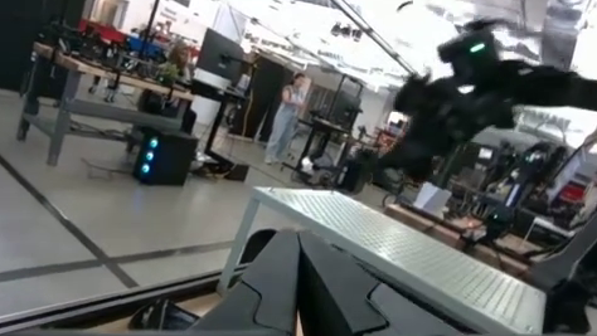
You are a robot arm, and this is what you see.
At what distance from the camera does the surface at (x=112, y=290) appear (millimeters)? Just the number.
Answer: 1934
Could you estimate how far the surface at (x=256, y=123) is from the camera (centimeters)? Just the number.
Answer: 547.5
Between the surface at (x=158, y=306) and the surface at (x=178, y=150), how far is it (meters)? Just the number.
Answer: 3.619
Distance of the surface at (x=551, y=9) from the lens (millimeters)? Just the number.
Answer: 4006
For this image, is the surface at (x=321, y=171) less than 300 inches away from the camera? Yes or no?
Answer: yes
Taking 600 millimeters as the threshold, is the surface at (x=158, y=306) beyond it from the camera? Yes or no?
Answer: no
